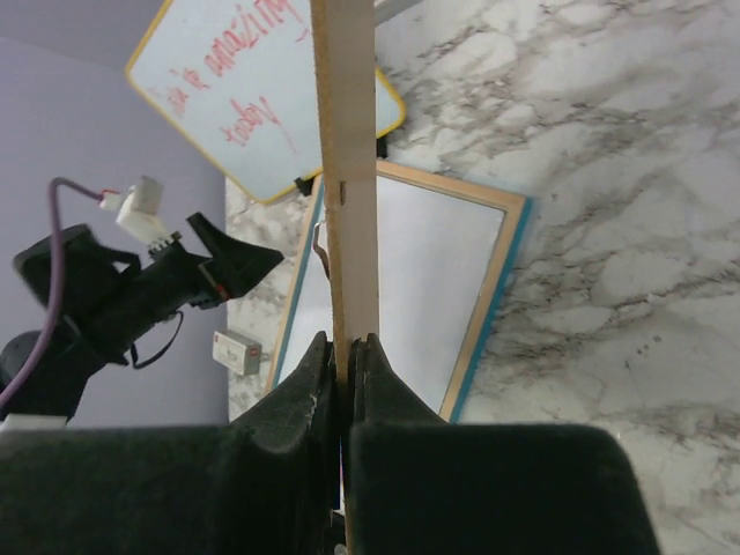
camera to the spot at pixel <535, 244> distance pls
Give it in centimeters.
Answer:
47.7 cm
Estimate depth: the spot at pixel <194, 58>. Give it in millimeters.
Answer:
591 mm
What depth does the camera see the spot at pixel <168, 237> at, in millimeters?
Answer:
491 mm
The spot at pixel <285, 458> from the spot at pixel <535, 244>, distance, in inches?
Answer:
18.6 in
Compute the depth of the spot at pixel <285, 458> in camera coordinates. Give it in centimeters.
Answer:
4.5 cm
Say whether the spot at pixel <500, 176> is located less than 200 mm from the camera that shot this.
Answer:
No
